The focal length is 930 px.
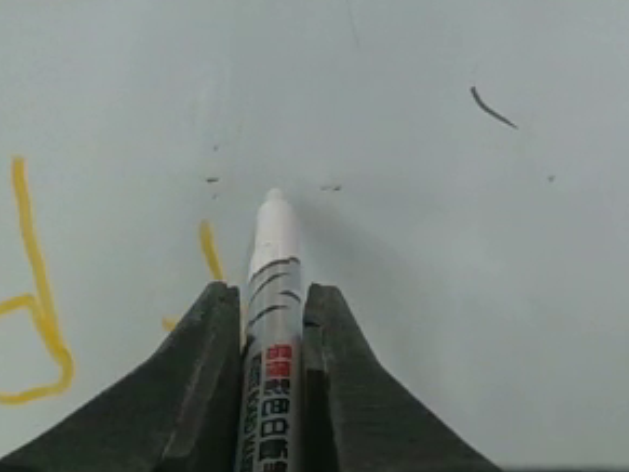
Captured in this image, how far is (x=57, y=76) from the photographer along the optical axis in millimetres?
199

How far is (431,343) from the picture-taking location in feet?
0.725

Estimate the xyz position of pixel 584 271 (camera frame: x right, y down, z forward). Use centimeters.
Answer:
(6.1, 0.8, 21.1)

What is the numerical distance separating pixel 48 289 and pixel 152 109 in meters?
0.053

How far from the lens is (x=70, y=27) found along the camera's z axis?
19.4 centimetres

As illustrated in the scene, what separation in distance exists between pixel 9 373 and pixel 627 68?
162 millimetres

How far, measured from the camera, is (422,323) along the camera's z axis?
8.62 inches

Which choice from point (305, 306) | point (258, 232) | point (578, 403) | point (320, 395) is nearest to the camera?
point (320, 395)

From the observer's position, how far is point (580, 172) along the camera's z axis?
0.201 m

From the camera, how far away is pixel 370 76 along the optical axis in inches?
7.66

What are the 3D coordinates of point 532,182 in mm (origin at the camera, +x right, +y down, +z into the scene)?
(48, -12, 202)

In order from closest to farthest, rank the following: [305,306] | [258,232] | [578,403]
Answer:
[305,306] → [258,232] → [578,403]

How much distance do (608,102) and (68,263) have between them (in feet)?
0.416

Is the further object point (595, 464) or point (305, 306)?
point (595, 464)

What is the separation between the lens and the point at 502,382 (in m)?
0.224

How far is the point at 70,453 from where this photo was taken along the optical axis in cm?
8.3

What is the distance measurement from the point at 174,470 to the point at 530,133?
0.138 metres

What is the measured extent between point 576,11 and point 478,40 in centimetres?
2.0

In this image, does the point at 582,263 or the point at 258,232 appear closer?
the point at 258,232

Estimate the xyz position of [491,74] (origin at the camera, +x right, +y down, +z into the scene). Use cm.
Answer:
(3.7, -3.4, 19.3)

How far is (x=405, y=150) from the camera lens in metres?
0.201

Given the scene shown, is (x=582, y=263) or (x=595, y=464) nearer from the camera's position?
(x=582, y=263)

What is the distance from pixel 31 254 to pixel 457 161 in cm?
10.1
